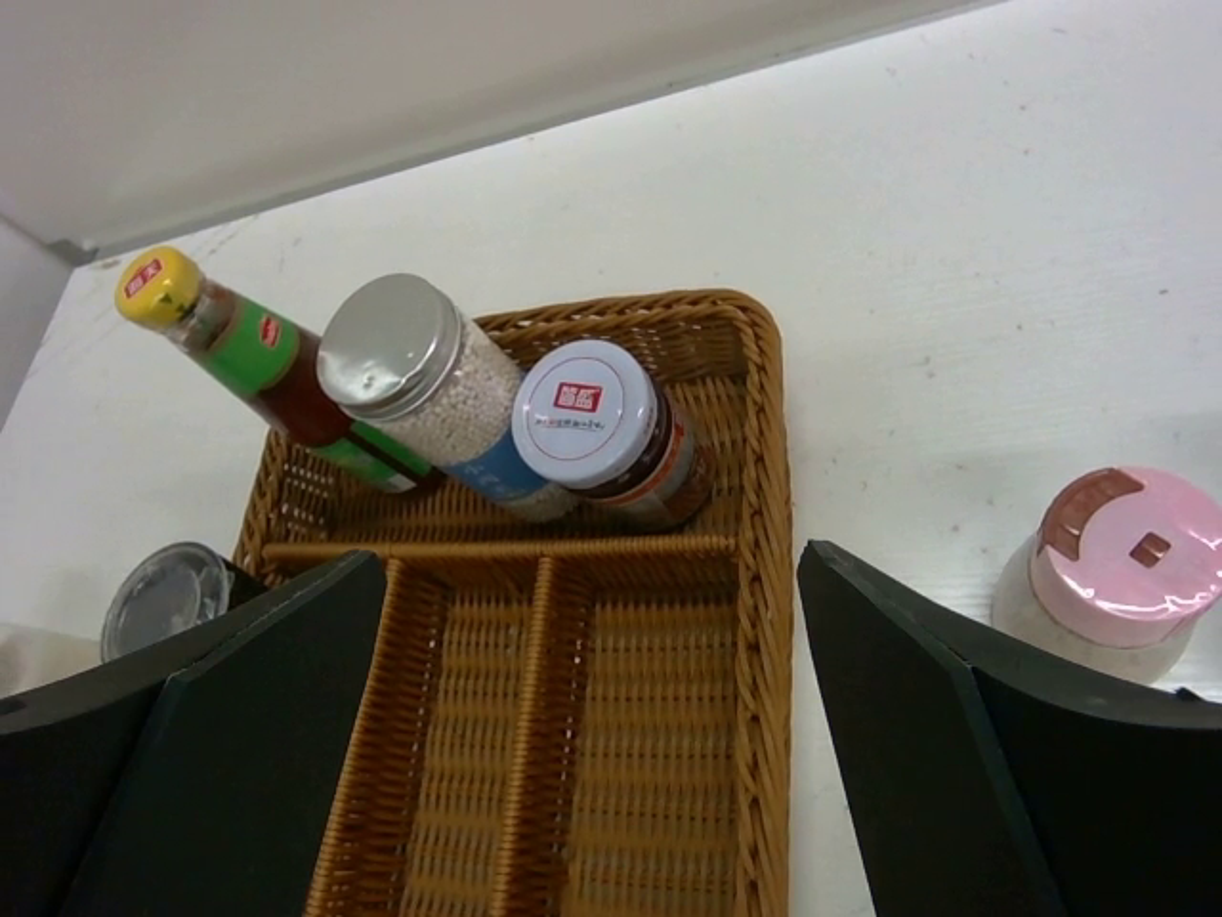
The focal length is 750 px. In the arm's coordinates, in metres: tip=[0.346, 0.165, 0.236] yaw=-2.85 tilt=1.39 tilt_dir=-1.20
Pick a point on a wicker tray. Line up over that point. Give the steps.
Wicker tray: at (569, 749)
Going straight down, the gripper lands at: (761, 701)
Gap right in the picture ≈ -0.099 m
Gap up in the picture ≈ -0.005 m
Picture right, in the arm's axes = (cos(yaw), sin(yaw)) = (cos(-2.85), sin(-2.85)) = (-0.958, -0.287)
Picture up, in the arm's axes = (-sin(yaw), cos(yaw)) = (0.287, -0.958)
Move = gap right * picture right + gap up * picture up = -0.099 * (-0.958, -0.287) + (-0.005) * (0.287, -0.958) = (0.093, 0.033) m
New position = tip + move = (0.346, 0.165) + (0.093, 0.033) = (0.439, 0.198) m
Length of the move = sqrt(0.093^2 + 0.033^2) = 0.099 m
Already lined up (within 0.02 m)? 0.099 >= 0.02, so no
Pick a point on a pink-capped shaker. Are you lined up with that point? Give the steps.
Pink-capped shaker: at (1110, 587)
Going straight down, the gripper lands at: (761, 701)
Gap right in the picture ≈ 0.111 m
Gap up in the picture ≈ 0.015 m
Picture right, in the arm's axes = (cos(yaw), sin(yaw)) = (cos(-2.85), sin(-2.85)) = (-0.958, -0.287)
Picture up, in the arm's axes = (-sin(yaw), cos(yaw)) = (0.287, -0.958)
Move = gap right * picture right + gap up * picture up = 0.111 * (-0.958, -0.287) + 0.015 * (0.287, -0.958) = (-0.102, -0.046) m
New position = tip + move = (0.346, 0.165) + (-0.102, -0.046) = (0.244, 0.119) m
Length of the move = sqrt((-0.102)^2 + (-0.046)^2) = 0.112 m
Lined up (within 0.02 m)? 0.112 >= 0.02, so no
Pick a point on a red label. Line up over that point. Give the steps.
Red label: at (575, 396)
Going straight down, the gripper lands at: (761, 701)
Gap right in the picture ≈ -0.054 m
Gap up in the picture ≈ 0.117 m
Picture right, in the arm's axes = (cos(yaw), sin(yaw)) = (cos(-2.85), sin(-2.85)) = (-0.958, -0.287)
Picture up, in the arm's axes = (-sin(yaw), cos(yaw)) = (0.287, -0.958)
Move = gap right * picture right + gap up * picture up = -0.054 * (-0.958, -0.287) + 0.117 * (0.287, -0.958) = (0.085, -0.097) m
New position = tip + move = (0.346, 0.165) + (0.085, -0.097) = (0.431, 0.068) m
Length of the move = sqrt(0.085^2 + (-0.097)^2) = 0.129 m
Already lined up (within 0.02 m)? 0.129 >= 0.02, so no
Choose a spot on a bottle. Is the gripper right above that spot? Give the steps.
Bottle: at (260, 354)
Going straight down, the gripper lands at: (761, 701)
Gap right in the picture ≈ -0.181 m
Gap up in the picture ≈ 0.143 m
Picture right, in the arm's axes = (cos(yaw), sin(yaw)) = (cos(-2.85), sin(-2.85)) = (-0.958, -0.287)
Picture up, in the arm's axes = (-sin(yaw), cos(yaw)) = (0.287, -0.958)
Move = gap right * picture right + gap up * picture up = -0.181 * (-0.958, -0.287) + 0.143 * (0.287, -0.958) = (0.214, -0.085) m
New position = tip + move = (0.346, 0.165) + (0.214, -0.085) = (0.560, 0.080) m
Length of the move = sqrt(0.214^2 + (-0.085)^2) = 0.230 m
Lined up (within 0.02 m)? 0.230 >= 0.02, so no
